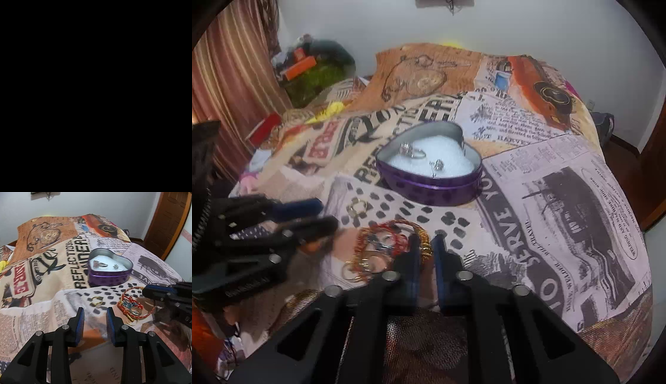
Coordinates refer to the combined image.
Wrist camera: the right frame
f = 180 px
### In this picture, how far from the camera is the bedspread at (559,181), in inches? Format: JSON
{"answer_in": 6.3}

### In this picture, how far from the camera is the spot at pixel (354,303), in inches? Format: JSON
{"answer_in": 2.4}

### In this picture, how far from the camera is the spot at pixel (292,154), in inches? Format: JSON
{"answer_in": 10.4}

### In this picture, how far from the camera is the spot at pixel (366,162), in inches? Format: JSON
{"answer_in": 8.1}

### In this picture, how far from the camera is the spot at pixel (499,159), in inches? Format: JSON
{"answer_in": 7.6}

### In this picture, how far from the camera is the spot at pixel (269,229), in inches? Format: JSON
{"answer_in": 6.7}

